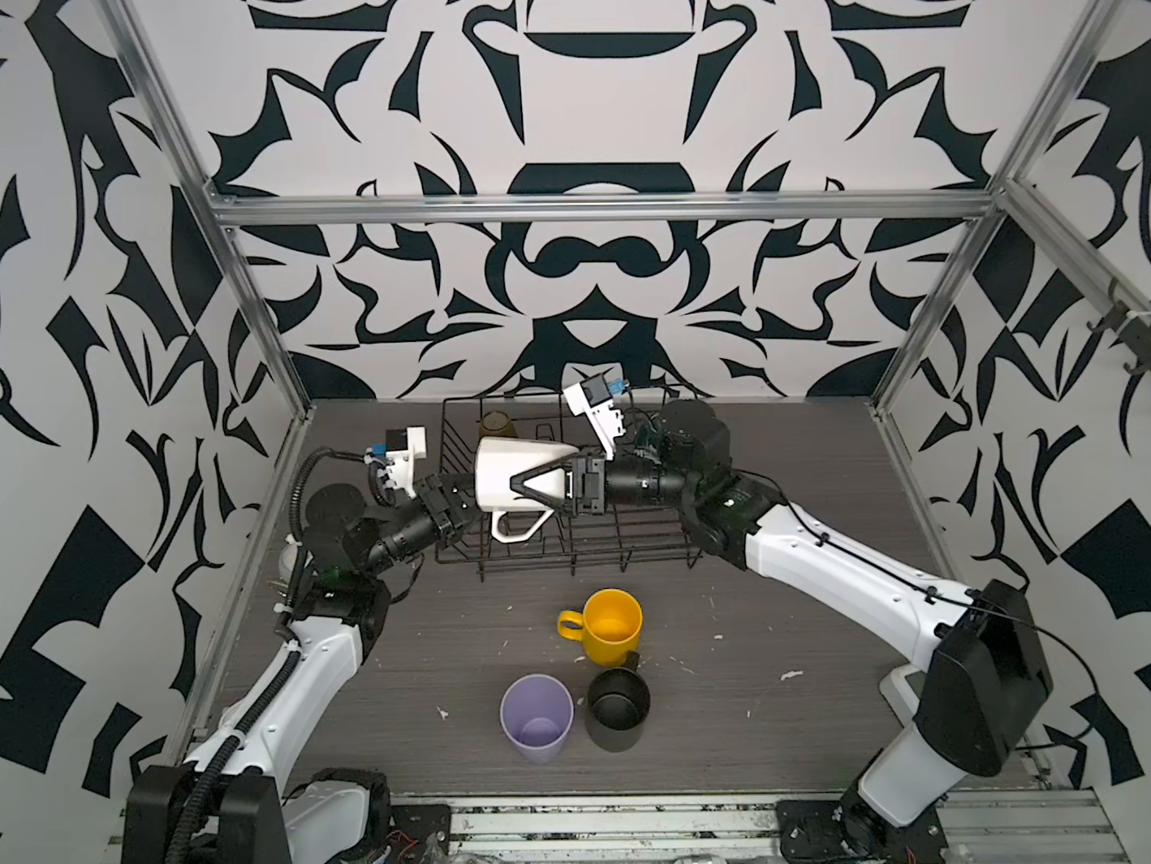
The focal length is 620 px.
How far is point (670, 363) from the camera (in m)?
1.217
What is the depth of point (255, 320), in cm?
109.6
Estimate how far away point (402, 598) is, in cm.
69.4
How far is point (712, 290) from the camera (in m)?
1.092
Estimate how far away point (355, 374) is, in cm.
123.0
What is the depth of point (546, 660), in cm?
90.0
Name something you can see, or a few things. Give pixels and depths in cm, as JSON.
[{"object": "black mug", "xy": [618, 701], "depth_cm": 85.4}, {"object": "lavender plastic cup", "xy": [537, 710], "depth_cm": 73.5}, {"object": "yellow mug", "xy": [609, 624], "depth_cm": 91.8}]
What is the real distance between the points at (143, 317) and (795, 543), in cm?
86.9
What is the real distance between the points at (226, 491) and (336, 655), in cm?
60.3
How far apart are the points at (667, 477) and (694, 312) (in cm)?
57.5
